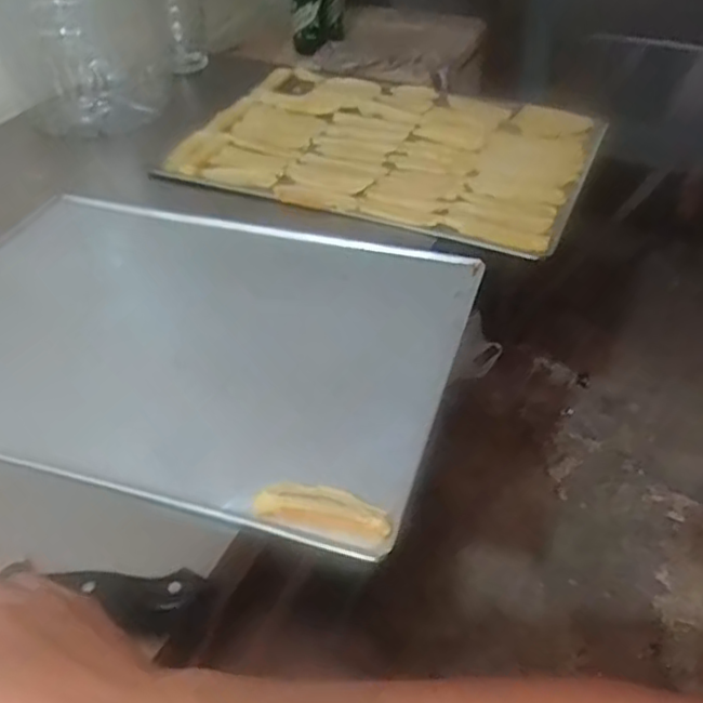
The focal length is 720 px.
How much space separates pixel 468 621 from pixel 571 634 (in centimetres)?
18.9

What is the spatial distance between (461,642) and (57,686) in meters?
1.025

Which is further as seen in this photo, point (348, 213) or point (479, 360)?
point (479, 360)

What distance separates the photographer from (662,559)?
1.352 m

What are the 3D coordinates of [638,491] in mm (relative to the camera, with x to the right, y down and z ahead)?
(575, 280, 1450)

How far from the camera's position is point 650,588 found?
1309 millimetres

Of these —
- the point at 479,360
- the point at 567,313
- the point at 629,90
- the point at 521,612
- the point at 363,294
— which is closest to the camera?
the point at 363,294

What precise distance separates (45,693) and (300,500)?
190 mm

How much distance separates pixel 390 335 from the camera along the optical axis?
0.705 m

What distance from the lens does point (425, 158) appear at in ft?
2.654

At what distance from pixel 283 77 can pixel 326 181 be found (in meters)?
0.276

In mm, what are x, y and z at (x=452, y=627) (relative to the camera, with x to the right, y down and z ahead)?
(170, 464, 1214)

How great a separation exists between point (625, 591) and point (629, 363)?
2.963ft

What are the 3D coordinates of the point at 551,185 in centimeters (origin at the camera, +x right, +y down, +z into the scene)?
(21.2, -17.6, 76.9)

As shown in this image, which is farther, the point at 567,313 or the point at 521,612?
the point at 567,313

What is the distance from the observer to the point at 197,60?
102.0cm

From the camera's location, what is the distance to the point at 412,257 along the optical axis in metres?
0.671

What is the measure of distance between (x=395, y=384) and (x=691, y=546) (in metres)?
0.940

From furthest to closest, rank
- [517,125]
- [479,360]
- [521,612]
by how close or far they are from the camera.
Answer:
[479,360], [521,612], [517,125]

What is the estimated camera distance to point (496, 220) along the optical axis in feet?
2.386

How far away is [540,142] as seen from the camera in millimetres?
841

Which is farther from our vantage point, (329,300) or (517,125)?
(517,125)

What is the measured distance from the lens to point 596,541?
139.7cm
